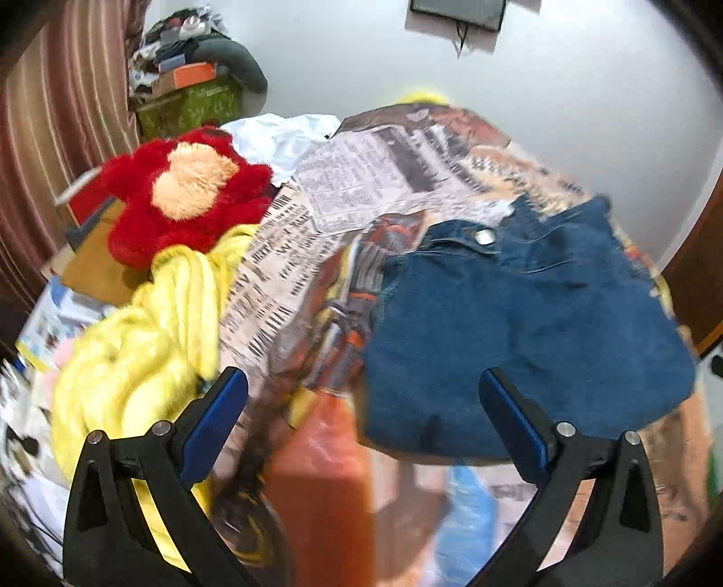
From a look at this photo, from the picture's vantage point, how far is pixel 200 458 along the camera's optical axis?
0.061 metres

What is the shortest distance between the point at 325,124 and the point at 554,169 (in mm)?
653

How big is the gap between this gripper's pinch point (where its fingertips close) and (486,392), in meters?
0.060

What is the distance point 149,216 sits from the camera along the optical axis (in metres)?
0.284

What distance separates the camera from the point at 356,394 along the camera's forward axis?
21.7 centimetres

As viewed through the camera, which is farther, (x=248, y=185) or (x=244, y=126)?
(x=244, y=126)

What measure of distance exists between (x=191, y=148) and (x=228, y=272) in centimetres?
26.0

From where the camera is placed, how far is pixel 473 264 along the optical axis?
255 millimetres

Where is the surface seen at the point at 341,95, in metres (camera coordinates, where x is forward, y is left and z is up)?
(1.167, 0.106, 0.999)

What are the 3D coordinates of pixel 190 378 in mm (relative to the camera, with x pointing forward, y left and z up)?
(156, 118, -59)

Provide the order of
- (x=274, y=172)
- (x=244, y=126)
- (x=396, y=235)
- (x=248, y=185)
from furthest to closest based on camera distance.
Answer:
1. (x=244, y=126)
2. (x=274, y=172)
3. (x=248, y=185)
4. (x=396, y=235)

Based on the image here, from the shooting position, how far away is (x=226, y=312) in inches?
8.62

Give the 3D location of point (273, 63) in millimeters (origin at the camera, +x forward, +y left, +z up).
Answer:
(1044, 471, 1205)

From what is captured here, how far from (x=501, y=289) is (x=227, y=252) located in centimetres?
31.7

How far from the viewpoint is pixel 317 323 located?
0.245 m

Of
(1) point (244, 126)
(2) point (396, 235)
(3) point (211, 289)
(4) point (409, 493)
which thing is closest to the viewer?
(4) point (409, 493)

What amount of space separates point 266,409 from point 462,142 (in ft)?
1.907

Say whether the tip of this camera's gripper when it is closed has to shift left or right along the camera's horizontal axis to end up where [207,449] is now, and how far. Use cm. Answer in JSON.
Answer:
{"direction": "left", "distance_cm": 4.8}

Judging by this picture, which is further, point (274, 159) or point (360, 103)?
point (360, 103)

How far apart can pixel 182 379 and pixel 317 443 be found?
10.7 cm

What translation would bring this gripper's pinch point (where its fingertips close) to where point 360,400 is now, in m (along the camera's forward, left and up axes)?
(0.083, 0.002, -0.054)

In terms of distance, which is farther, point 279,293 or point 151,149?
point 151,149

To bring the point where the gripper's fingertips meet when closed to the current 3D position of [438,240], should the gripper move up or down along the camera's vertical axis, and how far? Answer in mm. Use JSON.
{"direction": "up", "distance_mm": 85}

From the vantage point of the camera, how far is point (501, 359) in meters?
0.202

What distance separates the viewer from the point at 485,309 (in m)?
0.232

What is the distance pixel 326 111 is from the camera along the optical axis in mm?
1249

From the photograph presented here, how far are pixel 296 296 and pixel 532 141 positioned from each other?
1.487m
